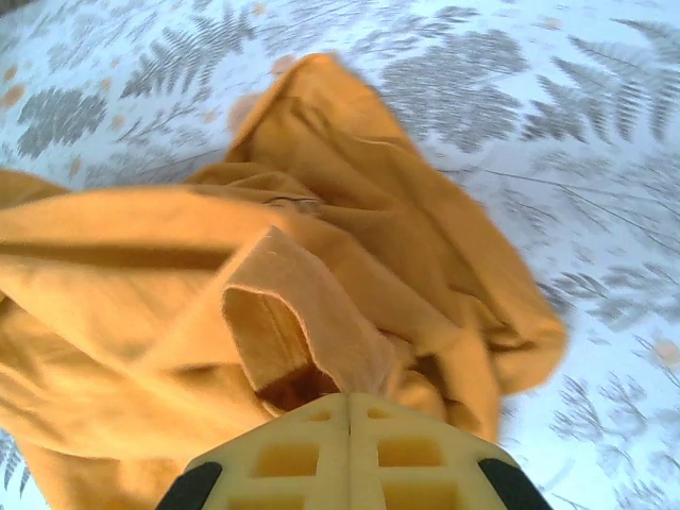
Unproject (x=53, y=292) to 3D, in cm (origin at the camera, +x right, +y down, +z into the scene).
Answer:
(-11.8, 1.6, 16.8)

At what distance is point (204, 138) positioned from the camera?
0.376m

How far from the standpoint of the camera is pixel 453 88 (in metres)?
0.315

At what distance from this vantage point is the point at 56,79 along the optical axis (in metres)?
0.467

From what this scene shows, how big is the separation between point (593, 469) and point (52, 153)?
1.771ft

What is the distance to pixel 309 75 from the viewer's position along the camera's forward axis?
33.2 cm

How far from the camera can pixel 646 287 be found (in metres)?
0.241

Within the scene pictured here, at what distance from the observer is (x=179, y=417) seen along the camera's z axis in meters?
0.165

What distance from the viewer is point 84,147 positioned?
0.421m

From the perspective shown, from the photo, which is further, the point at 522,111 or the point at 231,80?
the point at 231,80

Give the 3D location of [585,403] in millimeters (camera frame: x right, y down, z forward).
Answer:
(138, 85, 234)

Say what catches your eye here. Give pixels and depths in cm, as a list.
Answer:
- t-shirt (351,244): 22.9 cm

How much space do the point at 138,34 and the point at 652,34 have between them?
0.473 m

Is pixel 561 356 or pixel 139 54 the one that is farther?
pixel 139 54

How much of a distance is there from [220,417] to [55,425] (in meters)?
0.096

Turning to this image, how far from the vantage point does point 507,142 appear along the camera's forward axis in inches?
11.44

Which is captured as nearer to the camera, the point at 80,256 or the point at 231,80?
the point at 80,256

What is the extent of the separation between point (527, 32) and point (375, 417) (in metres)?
0.332
